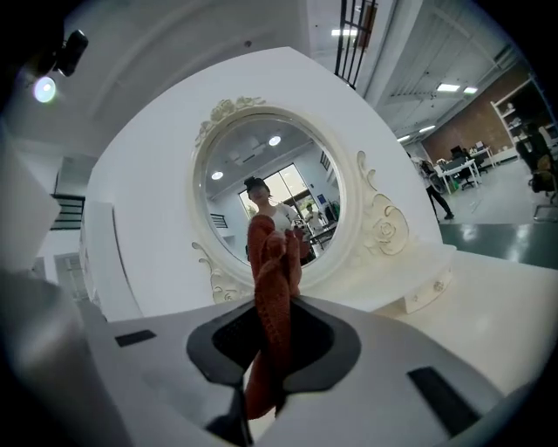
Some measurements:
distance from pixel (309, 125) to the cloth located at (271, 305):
44 centimeters.
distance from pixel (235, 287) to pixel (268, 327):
35 centimeters.
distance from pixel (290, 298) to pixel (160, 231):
63 centimeters.
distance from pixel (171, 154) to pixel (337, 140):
66 centimeters.
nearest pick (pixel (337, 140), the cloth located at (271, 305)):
The cloth located at (271, 305).
